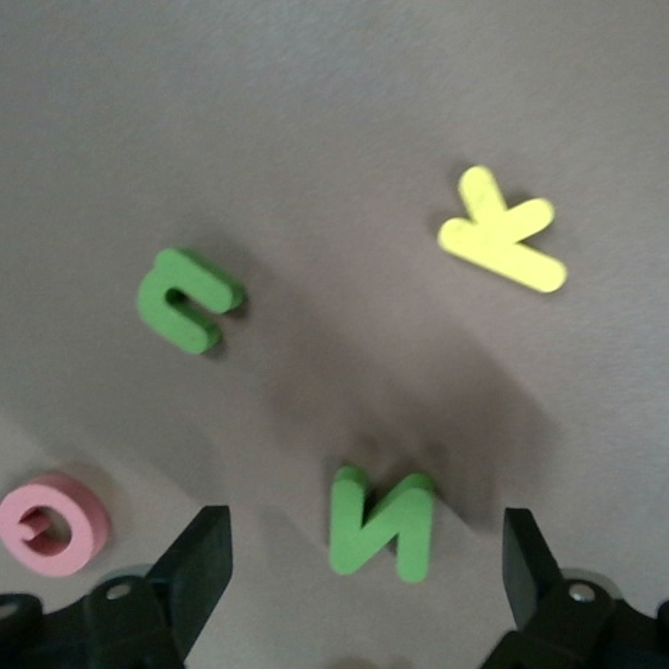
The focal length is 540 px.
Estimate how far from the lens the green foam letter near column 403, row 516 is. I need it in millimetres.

155 millimetres or so.

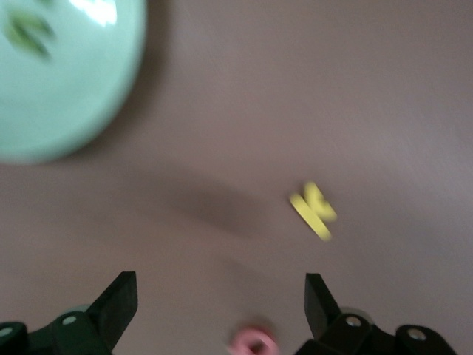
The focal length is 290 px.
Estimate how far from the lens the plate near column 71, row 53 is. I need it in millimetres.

197 millimetres or so.

